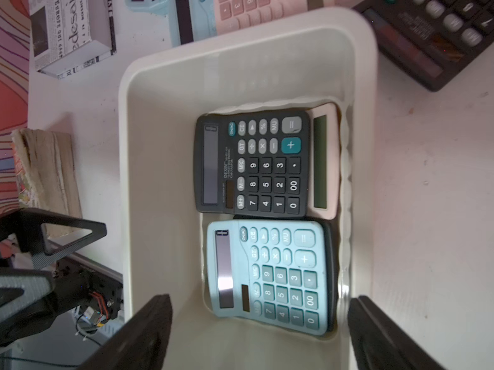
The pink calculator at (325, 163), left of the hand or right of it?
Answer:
Right.
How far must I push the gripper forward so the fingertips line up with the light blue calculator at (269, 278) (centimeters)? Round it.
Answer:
Approximately 12 cm.
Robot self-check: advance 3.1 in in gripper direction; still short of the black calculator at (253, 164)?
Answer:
Yes.
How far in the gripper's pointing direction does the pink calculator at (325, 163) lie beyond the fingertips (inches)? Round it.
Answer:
Approximately 6 in.
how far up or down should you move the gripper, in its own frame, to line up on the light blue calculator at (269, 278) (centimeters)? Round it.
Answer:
Down 12 cm.
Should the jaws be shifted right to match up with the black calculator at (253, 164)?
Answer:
No.
